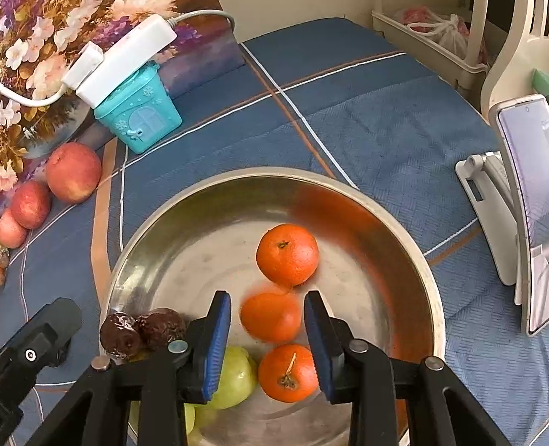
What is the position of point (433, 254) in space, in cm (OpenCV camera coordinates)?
(10.9, 2.1, 15.2)

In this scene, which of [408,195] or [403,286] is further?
[408,195]

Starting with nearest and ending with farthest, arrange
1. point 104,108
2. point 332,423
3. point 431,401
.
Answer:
point 431,401 → point 332,423 → point 104,108

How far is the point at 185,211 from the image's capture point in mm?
181

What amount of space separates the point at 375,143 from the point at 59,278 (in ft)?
1.16

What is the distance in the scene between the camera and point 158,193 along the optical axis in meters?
0.22

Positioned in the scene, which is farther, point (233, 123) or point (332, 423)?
point (233, 123)

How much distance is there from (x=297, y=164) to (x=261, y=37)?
273 mm

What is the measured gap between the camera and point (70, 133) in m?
0.26

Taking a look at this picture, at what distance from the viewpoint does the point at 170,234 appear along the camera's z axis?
7.22 inches

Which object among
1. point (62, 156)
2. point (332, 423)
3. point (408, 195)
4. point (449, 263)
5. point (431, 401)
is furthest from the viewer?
point (62, 156)

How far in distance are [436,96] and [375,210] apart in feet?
0.60

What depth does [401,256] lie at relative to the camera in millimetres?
132

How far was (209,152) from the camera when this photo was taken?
0.23 metres

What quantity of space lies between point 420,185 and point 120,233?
0.26 m

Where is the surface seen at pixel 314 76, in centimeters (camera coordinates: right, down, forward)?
(4.5, -16.3, 25.2)

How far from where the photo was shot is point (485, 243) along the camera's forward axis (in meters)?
0.14

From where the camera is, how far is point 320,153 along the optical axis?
0.20 meters

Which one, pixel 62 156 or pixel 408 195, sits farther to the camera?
pixel 62 156

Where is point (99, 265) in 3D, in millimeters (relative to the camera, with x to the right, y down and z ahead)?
(-166, 39, 201)

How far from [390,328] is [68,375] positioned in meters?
0.30

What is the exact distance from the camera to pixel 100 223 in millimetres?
224

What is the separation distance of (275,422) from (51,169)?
0.33 metres
